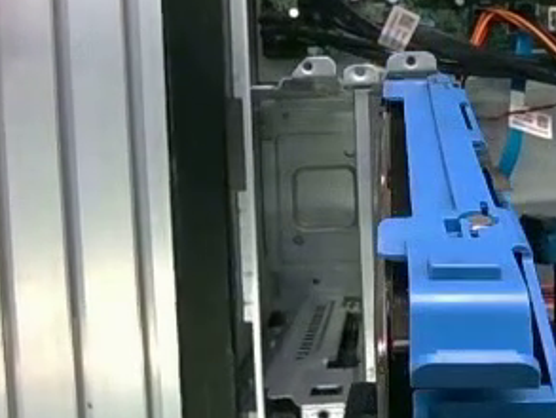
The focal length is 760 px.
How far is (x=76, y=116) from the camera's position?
44.6 cm

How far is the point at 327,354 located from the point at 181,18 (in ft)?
0.510

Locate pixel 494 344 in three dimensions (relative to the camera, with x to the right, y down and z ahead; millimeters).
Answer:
(32, 20, 109)

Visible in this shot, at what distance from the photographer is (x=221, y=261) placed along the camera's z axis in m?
0.259

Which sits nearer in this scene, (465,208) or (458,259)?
(458,259)

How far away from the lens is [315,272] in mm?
430

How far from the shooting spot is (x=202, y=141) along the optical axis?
0.255 m

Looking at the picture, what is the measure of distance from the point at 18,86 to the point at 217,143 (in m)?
0.237

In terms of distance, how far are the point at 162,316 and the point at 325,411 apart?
19.2 cm

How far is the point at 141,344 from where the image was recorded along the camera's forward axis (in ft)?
1.499

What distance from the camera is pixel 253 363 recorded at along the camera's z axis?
0.883 ft

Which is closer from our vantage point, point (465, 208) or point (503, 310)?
point (503, 310)

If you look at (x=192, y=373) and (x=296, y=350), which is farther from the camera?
(x=296, y=350)

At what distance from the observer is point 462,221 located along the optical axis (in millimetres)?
135

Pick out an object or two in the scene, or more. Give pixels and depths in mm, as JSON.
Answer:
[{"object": "disk", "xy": [462, 293], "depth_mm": 111}]

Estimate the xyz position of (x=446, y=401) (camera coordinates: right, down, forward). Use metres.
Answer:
(0.024, 0.027, 0.108)

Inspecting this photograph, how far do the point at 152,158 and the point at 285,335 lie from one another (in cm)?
13.5

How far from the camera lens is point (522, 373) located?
105 mm
